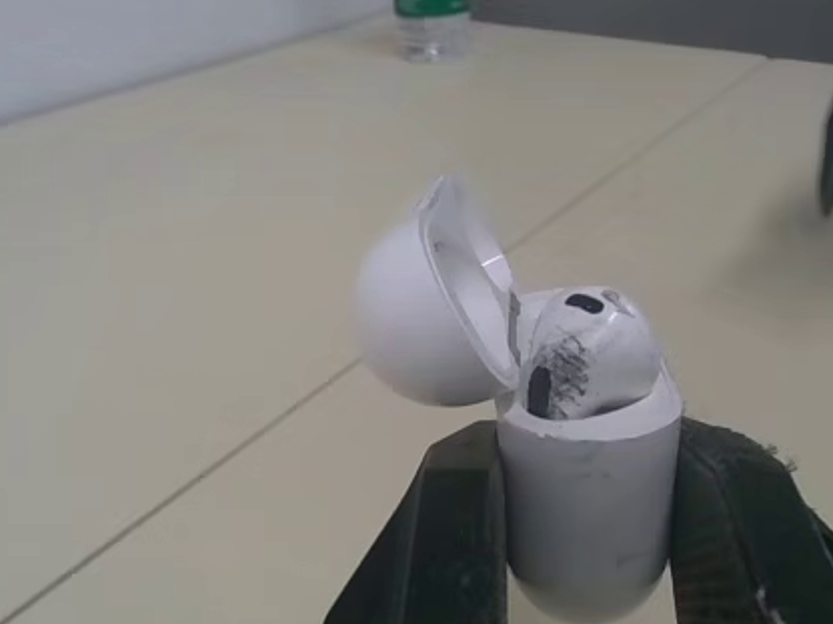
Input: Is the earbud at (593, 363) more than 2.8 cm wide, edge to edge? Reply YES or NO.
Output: NO
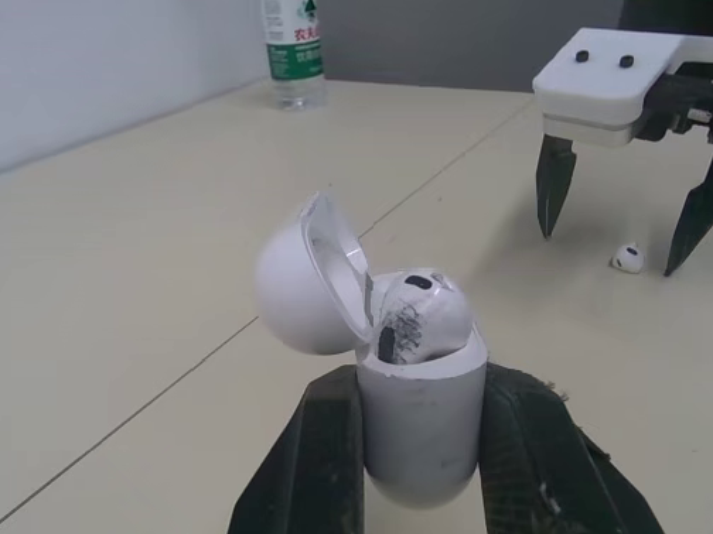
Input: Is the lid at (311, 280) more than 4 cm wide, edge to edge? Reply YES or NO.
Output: NO
